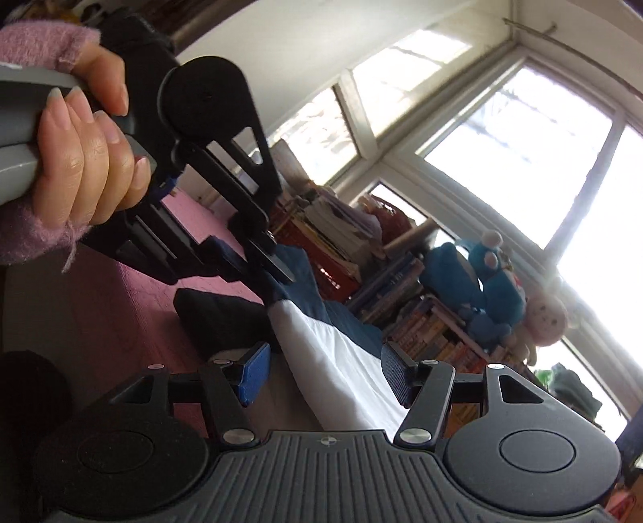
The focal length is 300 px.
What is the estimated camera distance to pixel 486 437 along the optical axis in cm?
5.1

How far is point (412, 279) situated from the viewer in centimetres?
69.9

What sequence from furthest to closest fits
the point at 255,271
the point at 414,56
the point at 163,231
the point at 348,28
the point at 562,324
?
the point at 414,56, the point at 562,324, the point at 348,28, the point at 255,271, the point at 163,231

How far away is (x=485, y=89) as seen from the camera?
0.987 metres

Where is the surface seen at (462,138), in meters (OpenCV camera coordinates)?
(0.551, -0.573, 1.066)

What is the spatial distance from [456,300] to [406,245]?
0.186 m

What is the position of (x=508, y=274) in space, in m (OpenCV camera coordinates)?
(0.447, -0.004, 0.658)

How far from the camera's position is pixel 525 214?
84.1 centimetres

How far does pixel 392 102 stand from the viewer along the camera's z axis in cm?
91.0

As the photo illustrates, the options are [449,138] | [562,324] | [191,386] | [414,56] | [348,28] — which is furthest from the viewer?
[449,138]

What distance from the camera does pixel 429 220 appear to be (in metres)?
0.721

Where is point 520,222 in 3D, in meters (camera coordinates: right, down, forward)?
(0.627, -0.178, 0.831)

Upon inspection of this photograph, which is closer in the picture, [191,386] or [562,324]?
[191,386]

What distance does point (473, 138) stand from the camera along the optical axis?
1.058m

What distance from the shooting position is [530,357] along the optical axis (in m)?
0.643

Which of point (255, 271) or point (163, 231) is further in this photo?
point (255, 271)

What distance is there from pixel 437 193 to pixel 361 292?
489 millimetres

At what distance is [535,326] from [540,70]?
1.363 metres

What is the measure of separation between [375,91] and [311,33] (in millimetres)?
393

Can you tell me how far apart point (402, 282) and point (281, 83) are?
539mm

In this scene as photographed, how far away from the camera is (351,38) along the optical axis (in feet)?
1.787

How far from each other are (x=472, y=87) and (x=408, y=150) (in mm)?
482

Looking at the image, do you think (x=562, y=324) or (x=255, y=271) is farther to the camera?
(x=562, y=324)
